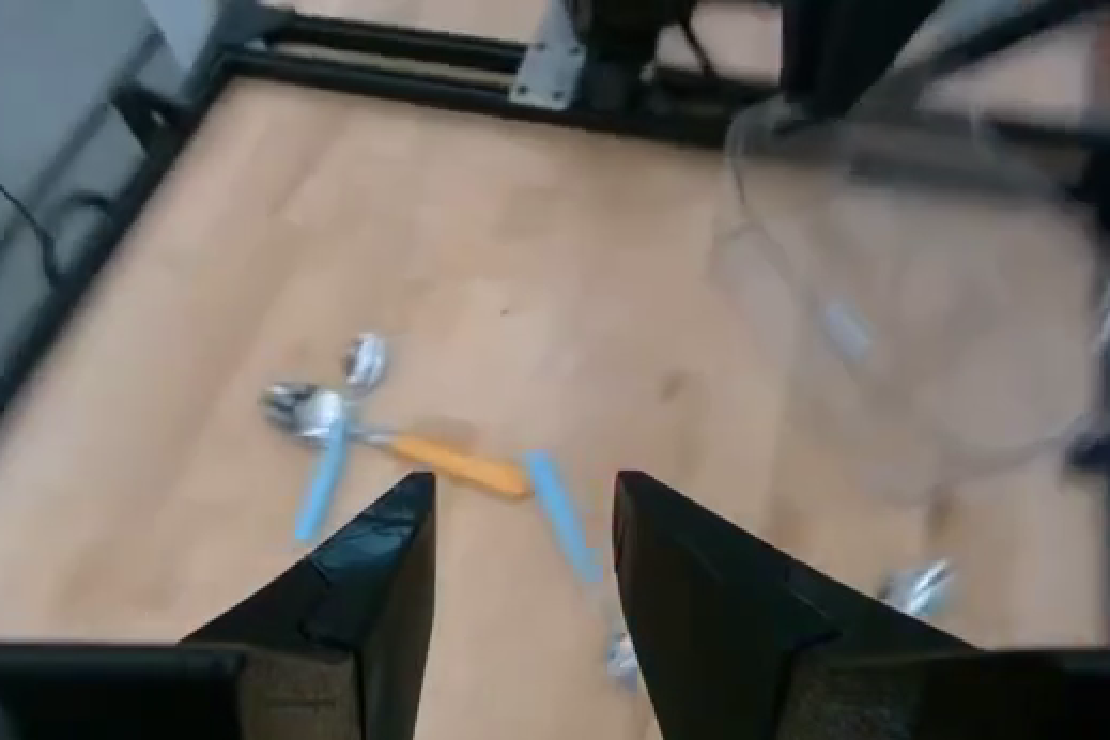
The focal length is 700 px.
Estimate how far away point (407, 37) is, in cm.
64.0
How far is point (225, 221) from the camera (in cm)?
59.0
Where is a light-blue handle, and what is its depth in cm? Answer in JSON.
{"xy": [324, 484], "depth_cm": 46.5}
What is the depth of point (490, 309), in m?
0.52
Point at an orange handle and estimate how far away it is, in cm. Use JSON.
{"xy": [495, 473], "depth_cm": 45.7}
